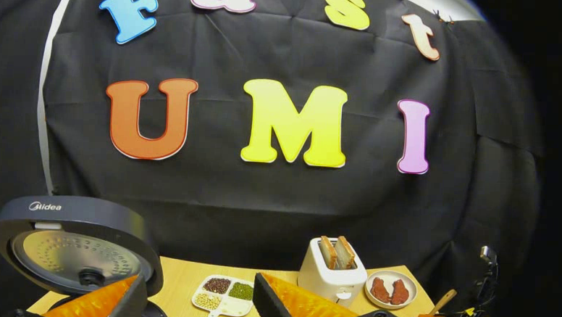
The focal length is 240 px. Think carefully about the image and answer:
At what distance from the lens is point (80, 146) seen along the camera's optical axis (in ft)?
1.882

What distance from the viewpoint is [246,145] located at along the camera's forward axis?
707 mm

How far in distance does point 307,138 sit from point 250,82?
0.264 metres

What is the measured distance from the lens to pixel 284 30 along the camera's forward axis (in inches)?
26.98

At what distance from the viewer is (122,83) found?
0.600 m

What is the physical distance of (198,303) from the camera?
41.6 centimetres

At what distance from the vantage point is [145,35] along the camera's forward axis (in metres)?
0.597

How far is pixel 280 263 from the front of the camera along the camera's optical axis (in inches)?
29.40

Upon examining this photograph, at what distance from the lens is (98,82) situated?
0.576 m

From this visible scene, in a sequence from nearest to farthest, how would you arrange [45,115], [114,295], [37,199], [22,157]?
[114,295] → [37,199] → [22,157] → [45,115]

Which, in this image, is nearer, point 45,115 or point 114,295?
point 114,295

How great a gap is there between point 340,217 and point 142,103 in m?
0.790

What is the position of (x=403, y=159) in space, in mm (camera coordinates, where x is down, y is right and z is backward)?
(-6, 451, -753)

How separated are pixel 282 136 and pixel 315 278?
464mm

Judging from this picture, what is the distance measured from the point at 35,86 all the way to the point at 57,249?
2.544ft

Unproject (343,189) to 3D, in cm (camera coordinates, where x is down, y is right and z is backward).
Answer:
(11.2, 21.6, -75.7)

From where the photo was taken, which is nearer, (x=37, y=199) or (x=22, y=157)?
(x=37, y=199)

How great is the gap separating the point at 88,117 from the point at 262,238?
77.3 cm

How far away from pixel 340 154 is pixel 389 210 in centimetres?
30.0

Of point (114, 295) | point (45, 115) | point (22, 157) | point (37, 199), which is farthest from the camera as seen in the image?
point (45, 115)

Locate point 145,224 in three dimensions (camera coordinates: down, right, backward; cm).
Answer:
(8.0, -14.2, -20.6)

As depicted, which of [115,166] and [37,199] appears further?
[115,166]

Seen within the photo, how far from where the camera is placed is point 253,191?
71.6 cm
